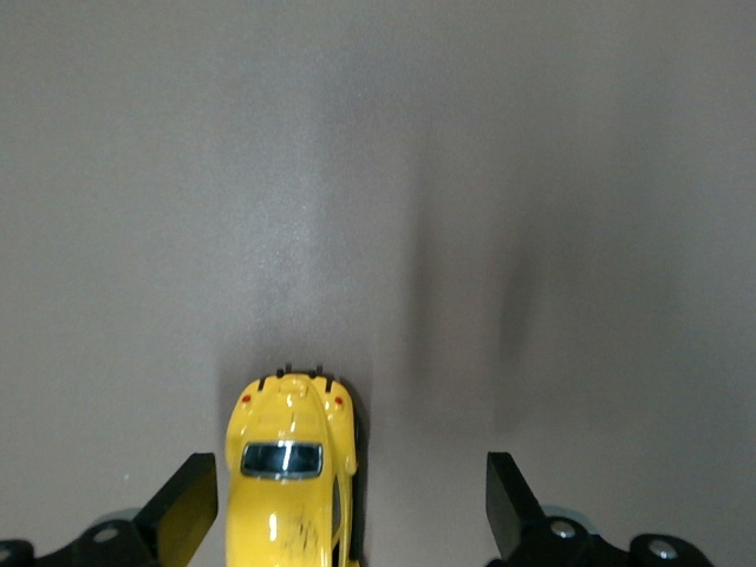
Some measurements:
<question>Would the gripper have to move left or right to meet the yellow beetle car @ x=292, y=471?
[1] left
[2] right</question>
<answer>1</answer>
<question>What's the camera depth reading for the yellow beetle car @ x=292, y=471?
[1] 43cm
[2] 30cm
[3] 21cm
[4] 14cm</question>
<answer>4</answer>
